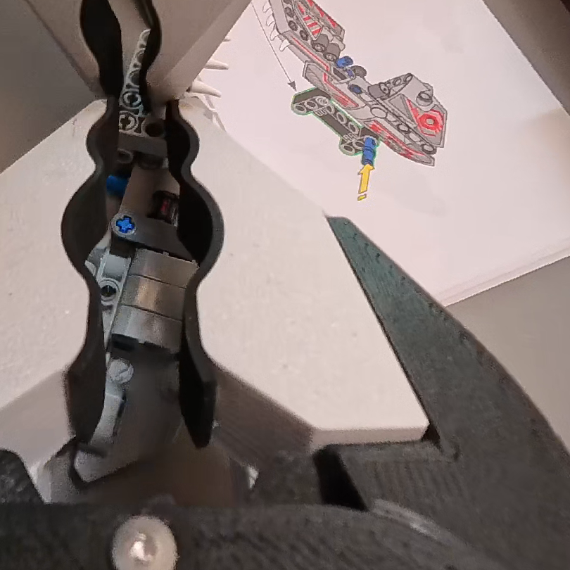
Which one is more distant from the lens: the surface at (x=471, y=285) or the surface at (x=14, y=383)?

the surface at (x=471, y=285)

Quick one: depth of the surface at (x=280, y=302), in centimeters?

around 8.4 cm

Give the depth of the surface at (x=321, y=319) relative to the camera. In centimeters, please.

around 8.3 cm

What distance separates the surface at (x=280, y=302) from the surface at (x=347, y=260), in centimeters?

around 1.5 cm

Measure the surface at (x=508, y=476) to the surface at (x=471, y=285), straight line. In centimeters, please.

around 12.6 cm

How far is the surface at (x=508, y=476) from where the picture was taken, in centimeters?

around 7.3 cm

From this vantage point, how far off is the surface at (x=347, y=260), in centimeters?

around 9.2 cm

